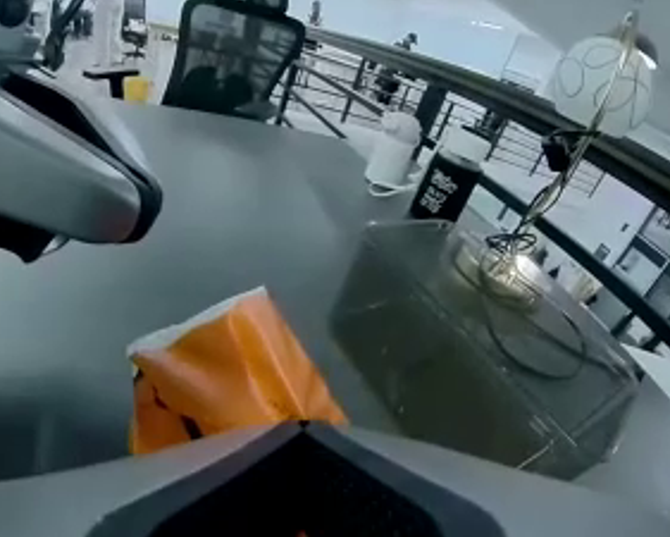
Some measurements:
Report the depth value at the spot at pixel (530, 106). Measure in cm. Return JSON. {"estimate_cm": 70.1}
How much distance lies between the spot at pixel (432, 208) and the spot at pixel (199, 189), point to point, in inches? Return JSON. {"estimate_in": 13.8}
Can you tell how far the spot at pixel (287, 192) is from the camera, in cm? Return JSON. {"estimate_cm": 50.5}
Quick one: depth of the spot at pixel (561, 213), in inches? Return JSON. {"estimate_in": 213.7}
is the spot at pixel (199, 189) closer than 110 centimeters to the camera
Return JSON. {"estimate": true}
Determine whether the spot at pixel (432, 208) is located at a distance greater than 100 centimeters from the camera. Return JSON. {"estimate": false}
